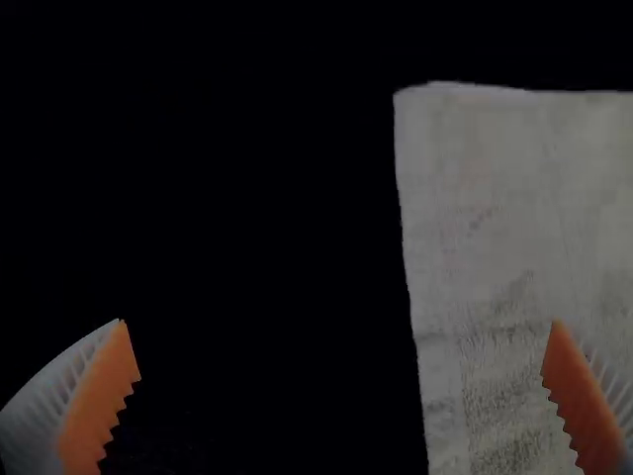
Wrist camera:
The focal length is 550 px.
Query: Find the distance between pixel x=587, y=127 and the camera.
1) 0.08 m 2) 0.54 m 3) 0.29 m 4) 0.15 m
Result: 3
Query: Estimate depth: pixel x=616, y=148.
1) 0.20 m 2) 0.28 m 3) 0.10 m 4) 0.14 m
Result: 2
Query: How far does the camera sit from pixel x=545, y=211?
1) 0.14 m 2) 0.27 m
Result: 2
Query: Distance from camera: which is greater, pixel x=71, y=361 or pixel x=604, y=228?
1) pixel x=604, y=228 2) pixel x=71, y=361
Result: 1
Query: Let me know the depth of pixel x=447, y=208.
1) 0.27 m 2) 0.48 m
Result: 1
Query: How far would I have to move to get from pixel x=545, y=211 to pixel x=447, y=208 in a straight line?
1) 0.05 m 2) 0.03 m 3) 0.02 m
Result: 1
